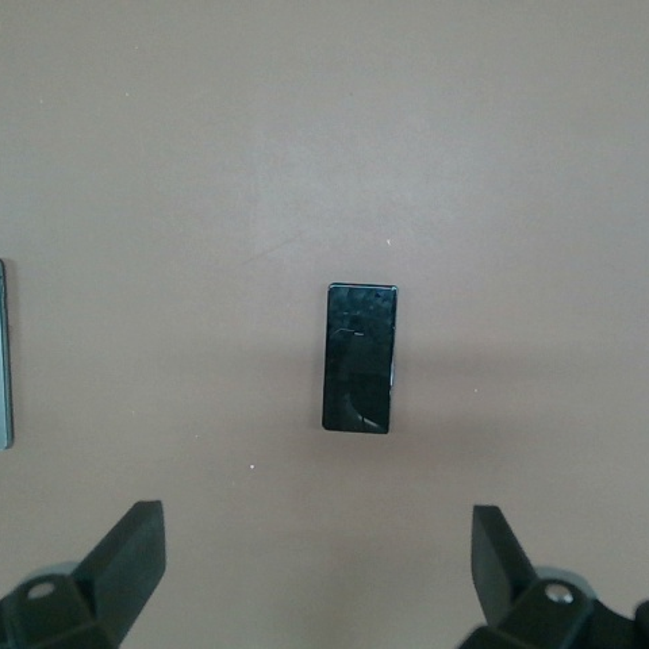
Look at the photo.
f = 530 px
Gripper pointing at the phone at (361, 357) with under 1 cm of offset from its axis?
no

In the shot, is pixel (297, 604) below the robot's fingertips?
yes

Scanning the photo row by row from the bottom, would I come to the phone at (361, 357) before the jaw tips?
no

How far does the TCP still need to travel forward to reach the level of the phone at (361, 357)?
38.3 cm

